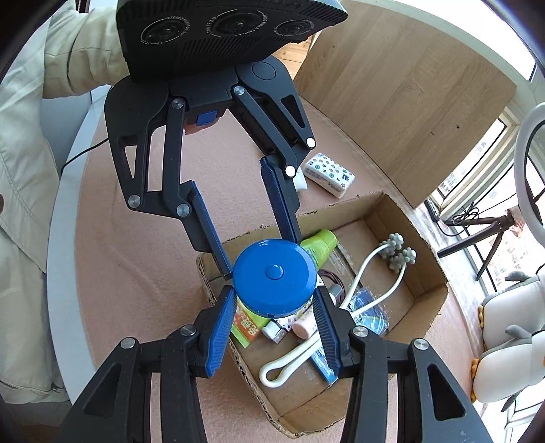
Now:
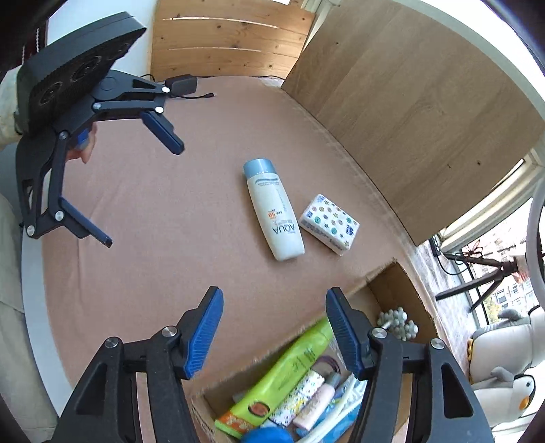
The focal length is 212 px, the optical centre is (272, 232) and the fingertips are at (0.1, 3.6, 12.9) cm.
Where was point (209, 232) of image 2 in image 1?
[230, 175]
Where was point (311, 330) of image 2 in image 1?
[313, 237]
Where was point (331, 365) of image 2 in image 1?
[332, 279]
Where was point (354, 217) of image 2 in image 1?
[350, 170]
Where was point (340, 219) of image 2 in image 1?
[337, 169]
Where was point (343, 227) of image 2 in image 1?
[340, 174]
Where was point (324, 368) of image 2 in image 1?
[326, 282]
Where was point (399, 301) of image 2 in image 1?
[395, 233]
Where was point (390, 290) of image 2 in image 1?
[385, 225]
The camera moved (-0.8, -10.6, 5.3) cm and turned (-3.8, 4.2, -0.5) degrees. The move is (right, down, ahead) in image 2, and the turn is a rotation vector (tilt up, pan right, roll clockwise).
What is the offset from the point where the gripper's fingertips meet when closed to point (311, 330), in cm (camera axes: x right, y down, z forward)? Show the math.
In image 1: (313, 237)
Lens distortion: too large to triangulate
Depth by eye ≈ 19.2 cm
Right of the camera ≈ 3.9 cm
Down from the camera ≈ 9.7 cm
Offset = (right, down, depth) - fingertips = (3.9, 9.7, 19.2) - (0.1, 3.6, 12.9) = (3.8, 6.1, 6.3) cm
Between the fingers? no
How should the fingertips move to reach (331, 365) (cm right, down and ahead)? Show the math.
In image 1: (332, 279)
Lens distortion: too large to triangulate
Depth by eye ≈ 19.1 cm
Right of the camera ≈ 6.4 cm
Down from the camera ≈ 14.5 cm
Offset = (right, down, depth) - fingertips = (6.4, 14.5, 19.1) - (0.1, 3.6, 12.9) = (6.3, 10.9, 6.2) cm
Between the fingers? no
